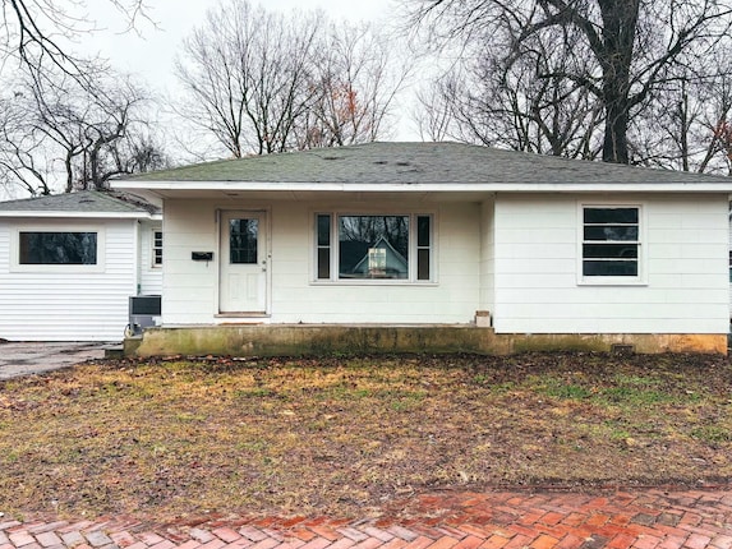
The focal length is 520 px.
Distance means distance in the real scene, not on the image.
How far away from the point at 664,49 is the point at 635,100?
1581 millimetres

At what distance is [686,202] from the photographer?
8763 millimetres

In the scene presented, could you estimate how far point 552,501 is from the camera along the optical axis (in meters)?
3.20

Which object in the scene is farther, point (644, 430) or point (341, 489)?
point (644, 430)

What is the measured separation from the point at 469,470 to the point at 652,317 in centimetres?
662

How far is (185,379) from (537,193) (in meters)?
6.15

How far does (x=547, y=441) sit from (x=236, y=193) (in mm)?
6460

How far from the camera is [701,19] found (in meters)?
13.0

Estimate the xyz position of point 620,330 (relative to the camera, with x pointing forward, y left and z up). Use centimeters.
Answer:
(883, -428, -94)

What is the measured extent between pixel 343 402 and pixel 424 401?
90 centimetres

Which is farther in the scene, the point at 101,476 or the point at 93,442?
the point at 93,442

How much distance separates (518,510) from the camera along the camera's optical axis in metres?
3.07

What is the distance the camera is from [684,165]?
2213cm

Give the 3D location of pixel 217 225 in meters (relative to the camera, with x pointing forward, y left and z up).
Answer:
(9.45, 2.67, 0.88)

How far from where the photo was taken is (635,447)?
4167 mm

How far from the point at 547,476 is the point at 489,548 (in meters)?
1.12

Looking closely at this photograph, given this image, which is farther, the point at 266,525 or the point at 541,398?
the point at 541,398

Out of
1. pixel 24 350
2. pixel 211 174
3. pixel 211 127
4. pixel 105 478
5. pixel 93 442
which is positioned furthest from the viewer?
pixel 211 127

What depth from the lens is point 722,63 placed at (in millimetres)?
14143

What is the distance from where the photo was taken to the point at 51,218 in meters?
11.8

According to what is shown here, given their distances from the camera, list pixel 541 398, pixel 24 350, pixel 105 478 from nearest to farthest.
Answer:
pixel 105 478 → pixel 541 398 → pixel 24 350

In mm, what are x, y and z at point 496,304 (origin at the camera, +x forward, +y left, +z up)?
(8753, -2175, -503)

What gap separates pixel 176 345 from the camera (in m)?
8.90
